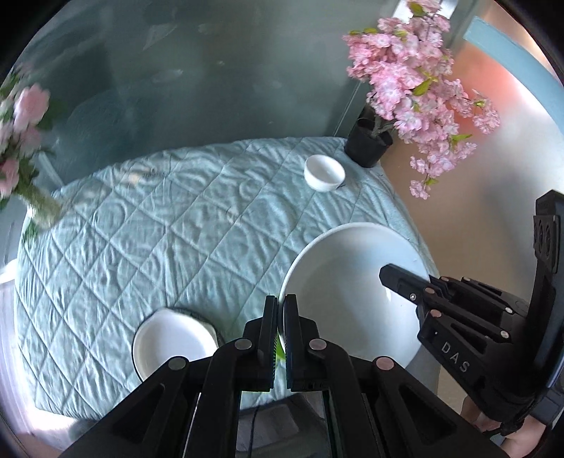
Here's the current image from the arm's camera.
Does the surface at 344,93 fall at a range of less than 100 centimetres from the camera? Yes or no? Yes.
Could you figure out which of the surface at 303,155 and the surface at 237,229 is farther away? The surface at 303,155.
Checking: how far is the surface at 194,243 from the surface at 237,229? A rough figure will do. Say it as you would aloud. Nine centimetres.
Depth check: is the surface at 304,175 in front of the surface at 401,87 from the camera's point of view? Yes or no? No.
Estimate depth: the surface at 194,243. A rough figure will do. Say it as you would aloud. Forty centimetres.
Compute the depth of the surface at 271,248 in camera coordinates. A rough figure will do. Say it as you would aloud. Forty-three centimetres.
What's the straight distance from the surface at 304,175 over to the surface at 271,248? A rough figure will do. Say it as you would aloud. Twenty-three centimetres.
